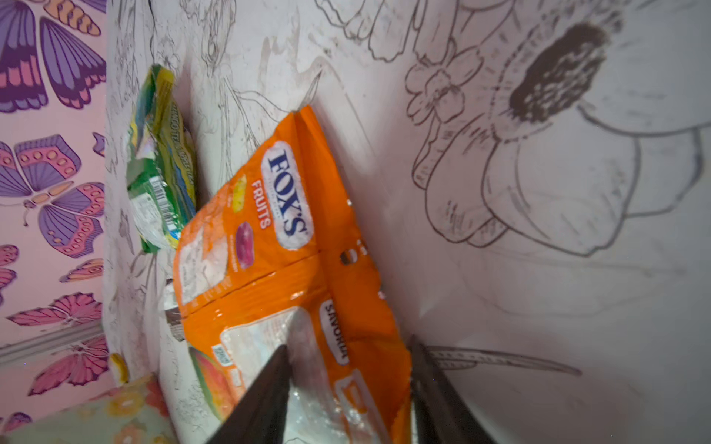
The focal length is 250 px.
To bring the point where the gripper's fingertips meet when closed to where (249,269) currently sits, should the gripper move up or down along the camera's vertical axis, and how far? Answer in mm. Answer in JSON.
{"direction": "up", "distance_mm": 30}

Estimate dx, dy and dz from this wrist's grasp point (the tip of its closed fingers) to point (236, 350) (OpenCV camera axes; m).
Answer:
(-0.046, 0.003, 0.012)

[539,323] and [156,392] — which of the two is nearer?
[539,323]

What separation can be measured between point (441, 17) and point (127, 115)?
1.350 ft

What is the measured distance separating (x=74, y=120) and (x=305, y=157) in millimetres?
578

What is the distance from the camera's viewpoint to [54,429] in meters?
0.27

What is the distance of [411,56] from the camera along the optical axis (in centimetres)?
8.8

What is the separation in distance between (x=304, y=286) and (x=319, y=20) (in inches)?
4.26

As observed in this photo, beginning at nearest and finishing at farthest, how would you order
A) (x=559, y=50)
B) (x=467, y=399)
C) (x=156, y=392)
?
1. (x=559, y=50)
2. (x=467, y=399)
3. (x=156, y=392)

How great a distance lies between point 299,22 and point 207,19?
10.3 cm

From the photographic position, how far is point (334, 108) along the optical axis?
0.11 meters

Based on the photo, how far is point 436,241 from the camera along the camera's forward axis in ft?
0.29

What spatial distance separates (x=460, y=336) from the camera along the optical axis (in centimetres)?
8.7

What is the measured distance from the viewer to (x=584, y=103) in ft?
0.20

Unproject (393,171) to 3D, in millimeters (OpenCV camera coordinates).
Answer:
(17, -16, 97)

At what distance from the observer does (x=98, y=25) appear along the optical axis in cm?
37.7

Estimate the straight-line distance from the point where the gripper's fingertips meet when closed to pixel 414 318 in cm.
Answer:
3.0

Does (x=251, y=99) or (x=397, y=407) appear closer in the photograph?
(x=397, y=407)

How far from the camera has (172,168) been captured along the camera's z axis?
177 mm

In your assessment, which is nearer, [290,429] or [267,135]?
[290,429]

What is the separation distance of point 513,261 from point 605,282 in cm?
2.0

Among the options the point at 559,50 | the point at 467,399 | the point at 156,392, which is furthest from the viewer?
the point at 156,392

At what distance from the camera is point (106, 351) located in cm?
74.4

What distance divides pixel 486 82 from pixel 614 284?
0.197 ft

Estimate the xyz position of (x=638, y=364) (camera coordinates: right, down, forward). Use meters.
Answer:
(0.070, 0.034, 0.060)

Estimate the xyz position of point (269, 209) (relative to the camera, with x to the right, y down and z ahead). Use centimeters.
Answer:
(-3.1, -0.3, 9.9)

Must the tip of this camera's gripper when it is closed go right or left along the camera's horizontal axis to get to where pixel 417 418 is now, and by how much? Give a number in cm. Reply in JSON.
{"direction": "right", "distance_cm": 2.0}
